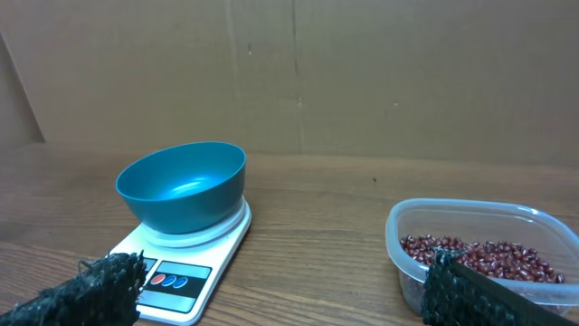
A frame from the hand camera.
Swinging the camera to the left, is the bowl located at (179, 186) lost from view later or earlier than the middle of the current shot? later
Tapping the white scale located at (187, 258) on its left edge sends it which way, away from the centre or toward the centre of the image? toward the centre
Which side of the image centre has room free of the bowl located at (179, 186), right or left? right
